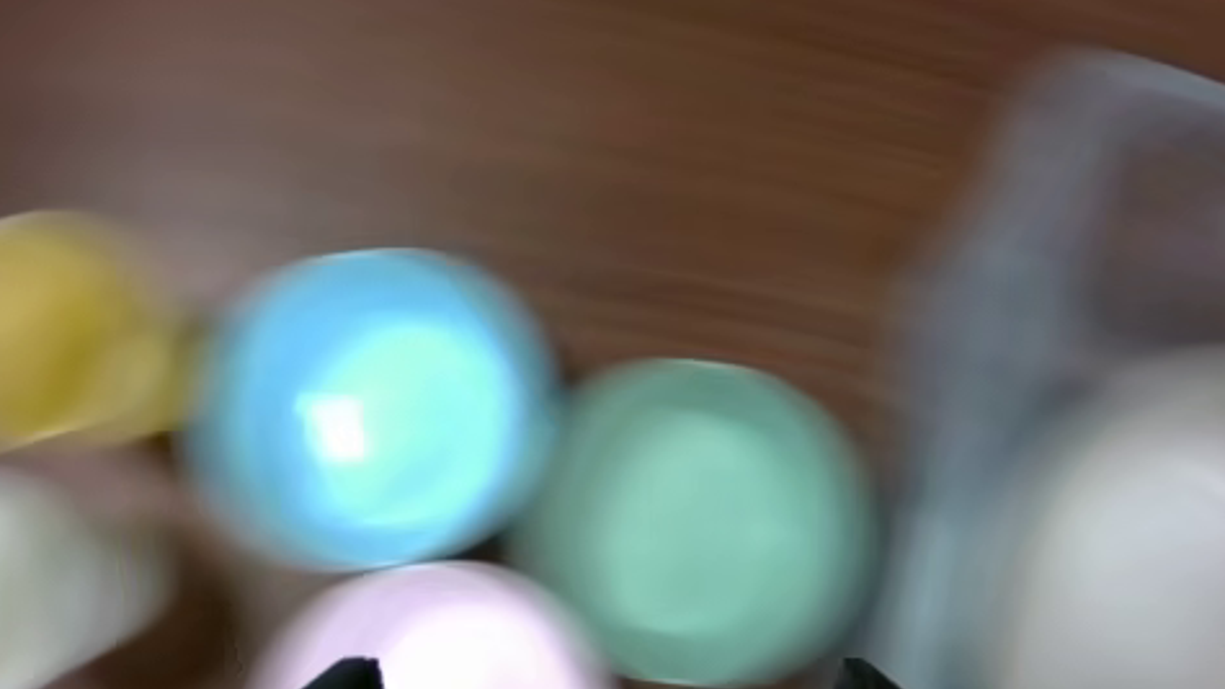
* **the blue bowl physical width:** 144 millimeters
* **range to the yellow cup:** 287 millimeters
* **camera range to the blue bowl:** 356 millimeters
